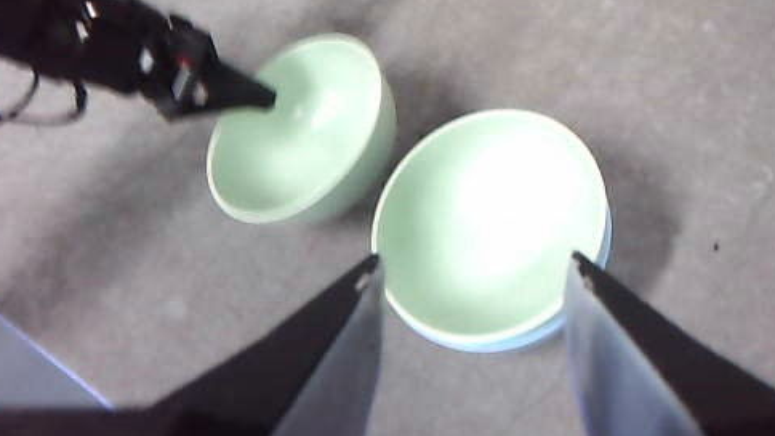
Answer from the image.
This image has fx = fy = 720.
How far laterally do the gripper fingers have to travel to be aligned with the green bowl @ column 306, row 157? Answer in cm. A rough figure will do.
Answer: left by 12 cm
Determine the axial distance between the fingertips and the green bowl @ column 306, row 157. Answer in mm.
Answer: ~368 mm
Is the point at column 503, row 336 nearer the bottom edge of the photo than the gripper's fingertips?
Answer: yes
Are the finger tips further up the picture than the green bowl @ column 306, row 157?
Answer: no
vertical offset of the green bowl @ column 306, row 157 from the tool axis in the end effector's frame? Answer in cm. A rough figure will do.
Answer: down by 14 cm
